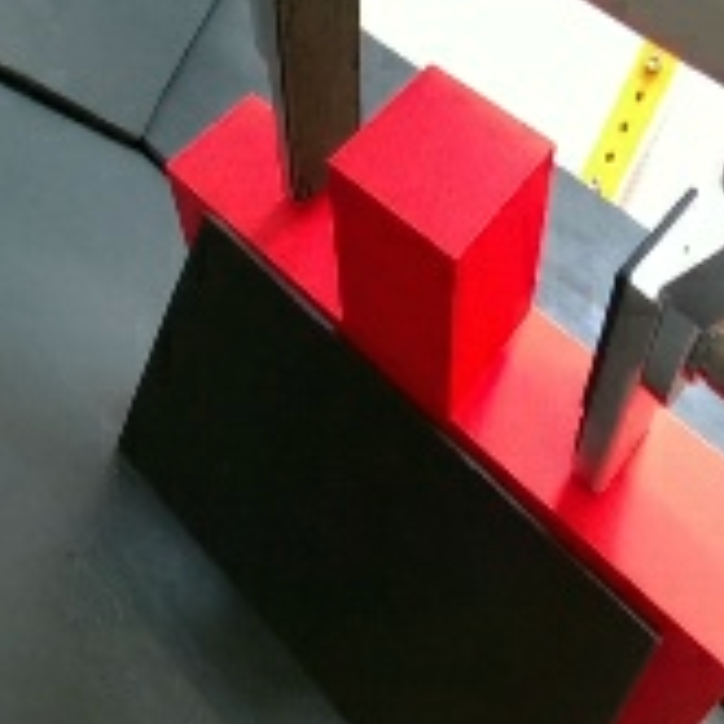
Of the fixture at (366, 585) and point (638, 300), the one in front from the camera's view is point (638, 300).
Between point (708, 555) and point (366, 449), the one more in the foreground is point (708, 555).
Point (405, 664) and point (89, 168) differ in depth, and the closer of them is point (405, 664).
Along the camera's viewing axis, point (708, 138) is five hundred seventy-five millimetres out.
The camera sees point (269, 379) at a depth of one hundred fifty-two millimetres.
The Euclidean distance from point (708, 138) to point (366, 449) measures five hundred forty-seven millimetres.
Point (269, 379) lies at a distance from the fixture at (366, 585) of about forty millimetres.
